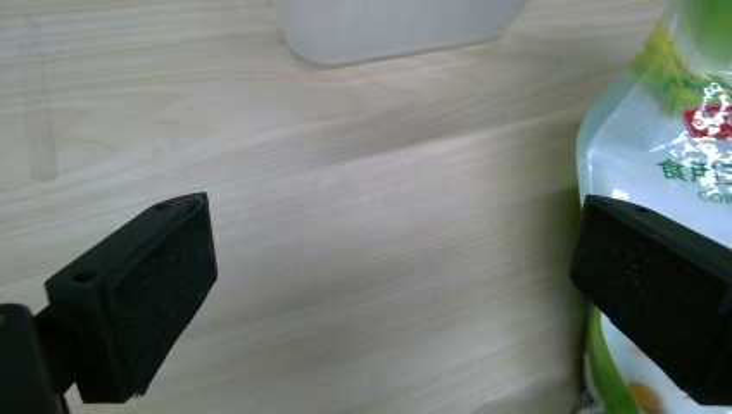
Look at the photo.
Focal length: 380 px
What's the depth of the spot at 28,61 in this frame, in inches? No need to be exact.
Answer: Maybe 7 inches.
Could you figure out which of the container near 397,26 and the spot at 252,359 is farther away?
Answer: Probably the container near 397,26.
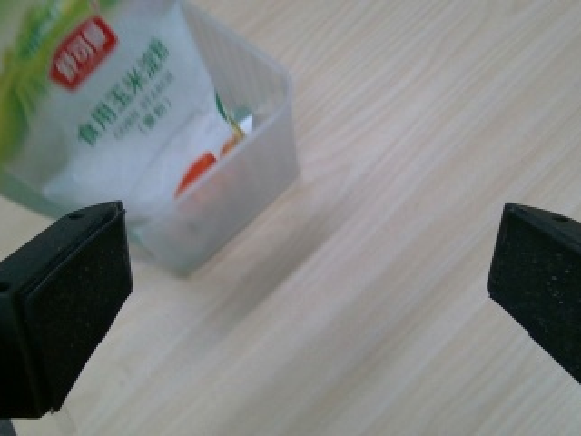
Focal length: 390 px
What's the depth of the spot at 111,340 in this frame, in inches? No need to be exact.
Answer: Maybe 11 inches.
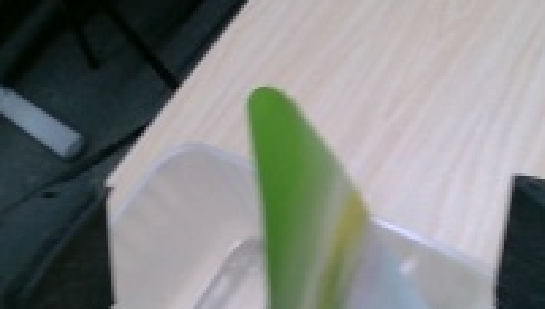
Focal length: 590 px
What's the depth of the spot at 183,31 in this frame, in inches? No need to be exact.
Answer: Maybe 61 inches.
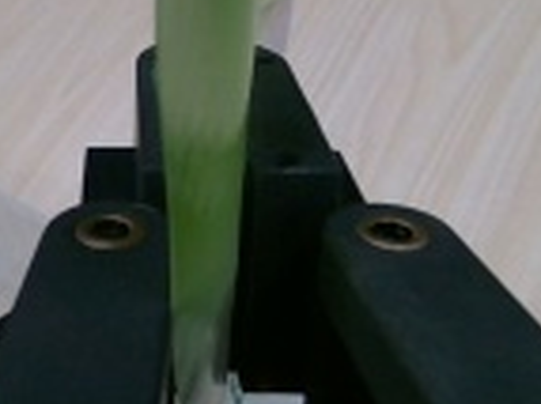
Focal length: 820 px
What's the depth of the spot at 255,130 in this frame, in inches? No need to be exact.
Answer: Maybe 4 inches.
